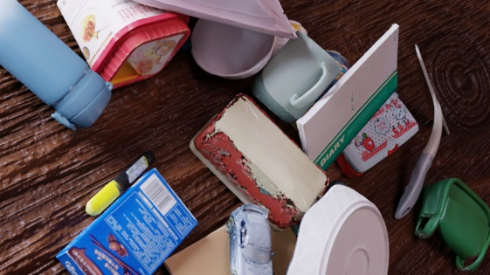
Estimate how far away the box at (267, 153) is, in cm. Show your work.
Opposite edges: (212, 117), (306, 211)
Real size ≈ 16.9 cm
Size in the image = sqrt((306 - 212)^2 + (211 - 117)^2) = 133 px
Focal length ≈ 800 px
Depth = focal length * real size / size in the image = 800 * 16.9 / 133 = 101.7 cm
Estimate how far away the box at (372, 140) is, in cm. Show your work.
Opposite edges: (407, 108), (347, 176)
Real size ≈ 14.2 cm
Size in the image = sqrt((407 - 347)^2 + (176 - 108)^2) = 91 px
Depth = focal length * real size / size in the image = 800 * 14.2 / 91 = 124.8 cm
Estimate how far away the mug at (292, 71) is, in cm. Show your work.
Opposite edges: (324, 48), (267, 108)
Real size ≈ 11.0 cm
Size in the image = sqrt((324 - 267)^2 + (108 - 48)^2) = 83 px
Depth = focal length * real size / size in the image = 800 * 11.0 / 83 = 106.0 cm
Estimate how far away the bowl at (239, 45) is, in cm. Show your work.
Opposite edges: (190, 37), (271, 56)
Real size ≈ 11.3 cm
Size in the image = sqrt((271 - 190)^2 + (56 - 37)^2) = 83 px
Depth = focal length * real size / size in the image = 800 * 11.3 / 83 = 108.9 cm
